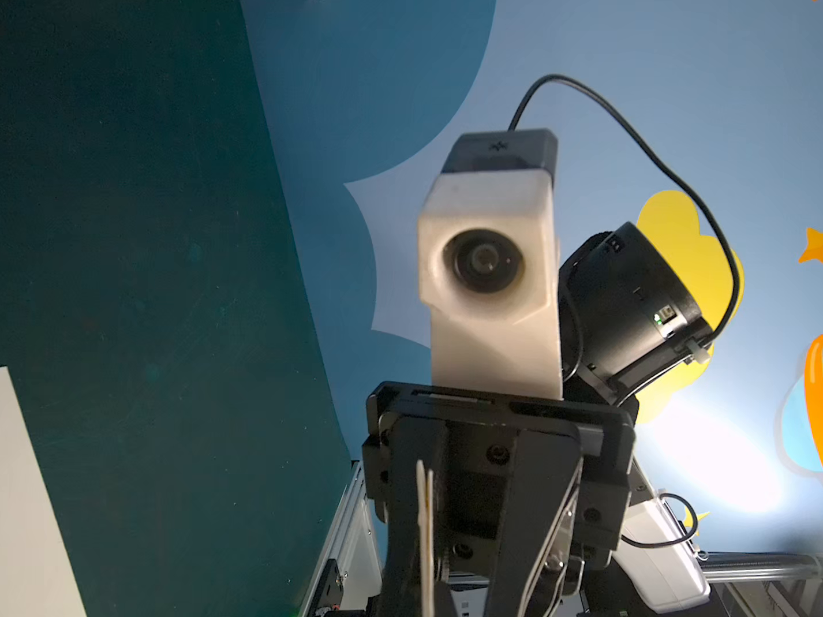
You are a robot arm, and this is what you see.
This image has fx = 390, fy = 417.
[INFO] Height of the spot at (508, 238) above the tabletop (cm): 24.0
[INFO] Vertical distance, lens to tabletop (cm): 22.8
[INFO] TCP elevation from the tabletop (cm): 21.4
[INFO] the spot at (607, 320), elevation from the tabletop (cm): 29.7
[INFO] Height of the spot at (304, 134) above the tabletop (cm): 3.3
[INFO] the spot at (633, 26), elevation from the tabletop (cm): 47.2
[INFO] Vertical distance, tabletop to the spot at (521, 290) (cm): 24.3
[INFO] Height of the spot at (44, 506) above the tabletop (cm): 0.0
